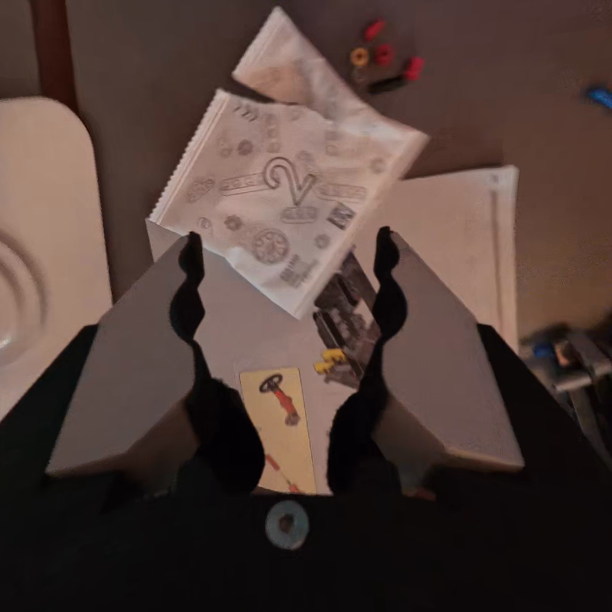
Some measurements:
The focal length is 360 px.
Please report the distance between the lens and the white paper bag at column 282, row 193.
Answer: Seen from the camera, the white paper bag at column 282, row 193 lies at a depth of 17.9 cm.
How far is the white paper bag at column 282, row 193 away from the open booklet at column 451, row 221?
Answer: The distance of the white paper bag at column 282, row 193 from the open booklet at column 451, row 221 is about 8.9 cm.
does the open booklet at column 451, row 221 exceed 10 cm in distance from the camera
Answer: Yes.
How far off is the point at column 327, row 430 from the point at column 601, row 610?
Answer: The estimated distance from the point at column 327, row 430 to the point at column 601, row 610 is 17.1 cm.
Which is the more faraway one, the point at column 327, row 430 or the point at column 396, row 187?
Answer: Between the point at column 327, row 430 and the point at column 396, row 187, the object deeper in the scene is the point at column 327, row 430.
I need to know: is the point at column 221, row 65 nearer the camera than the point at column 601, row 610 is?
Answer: No.
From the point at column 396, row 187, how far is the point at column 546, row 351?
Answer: distance from the point at column 396, row 187 to the point at column 546, row 351 is roughly 11.4 cm
